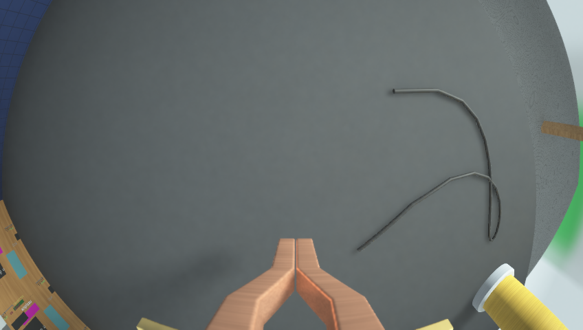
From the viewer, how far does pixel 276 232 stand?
14.8 centimetres

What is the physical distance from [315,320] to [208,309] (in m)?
0.11

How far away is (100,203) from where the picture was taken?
0.460ft

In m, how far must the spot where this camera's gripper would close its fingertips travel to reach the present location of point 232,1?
0.17

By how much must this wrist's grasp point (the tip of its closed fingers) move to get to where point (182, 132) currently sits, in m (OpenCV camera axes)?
(-0.077, -0.072, 0.016)

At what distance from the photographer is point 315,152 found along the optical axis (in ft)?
0.44

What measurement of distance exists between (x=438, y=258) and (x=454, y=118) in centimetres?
13.8

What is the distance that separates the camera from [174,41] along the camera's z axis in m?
0.12

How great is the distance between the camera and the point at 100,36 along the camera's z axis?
10.6 centimetres

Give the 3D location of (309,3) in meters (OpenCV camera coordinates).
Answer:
(0.012, -0.109, 0.112)

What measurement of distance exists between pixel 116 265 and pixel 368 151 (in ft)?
0.90

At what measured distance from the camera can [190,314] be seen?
0.17 meters

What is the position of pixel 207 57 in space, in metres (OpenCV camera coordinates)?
(-0.055, -0.071, 0.119)

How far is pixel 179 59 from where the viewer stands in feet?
0.39

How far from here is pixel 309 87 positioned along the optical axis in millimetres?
126

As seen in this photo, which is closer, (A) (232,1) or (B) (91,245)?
(A) (232,1)

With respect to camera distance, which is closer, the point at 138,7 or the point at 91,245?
the point at 138,7

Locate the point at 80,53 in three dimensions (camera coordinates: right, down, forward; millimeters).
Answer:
(-203, -107, 107)

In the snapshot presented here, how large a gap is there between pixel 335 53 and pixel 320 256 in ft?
0.48

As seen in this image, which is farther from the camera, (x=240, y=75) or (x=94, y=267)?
(x=94, y=267)

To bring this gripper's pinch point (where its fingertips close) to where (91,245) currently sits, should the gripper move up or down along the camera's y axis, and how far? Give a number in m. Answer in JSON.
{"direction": "down", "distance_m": 0.045}

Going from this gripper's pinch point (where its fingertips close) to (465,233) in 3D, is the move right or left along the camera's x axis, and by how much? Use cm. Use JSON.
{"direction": "right", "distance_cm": 17.9}

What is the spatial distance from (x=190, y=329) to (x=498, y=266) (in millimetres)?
439

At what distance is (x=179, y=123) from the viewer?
0.13 metres
